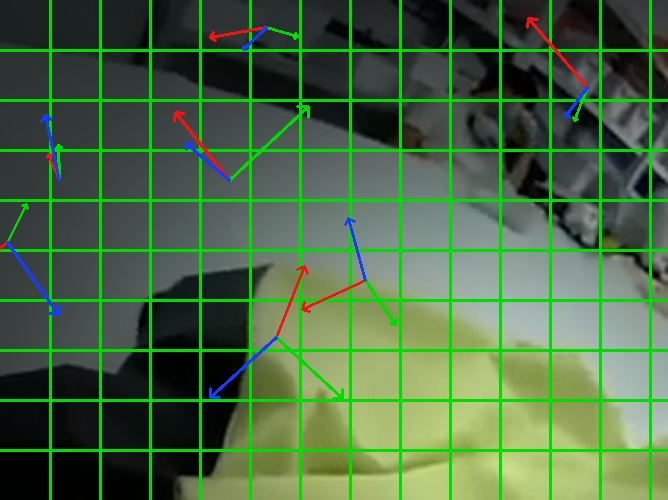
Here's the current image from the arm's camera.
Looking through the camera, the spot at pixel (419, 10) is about 2.57 m away.
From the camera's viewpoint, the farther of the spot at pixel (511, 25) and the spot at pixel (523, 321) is the spot at pixel (511, 25).
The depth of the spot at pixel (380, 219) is 0.54 m.
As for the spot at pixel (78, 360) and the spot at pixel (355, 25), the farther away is the spot at pixel (355, 25).
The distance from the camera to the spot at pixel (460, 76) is 2.28 m.
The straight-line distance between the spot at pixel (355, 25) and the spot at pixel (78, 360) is 2.60 m.
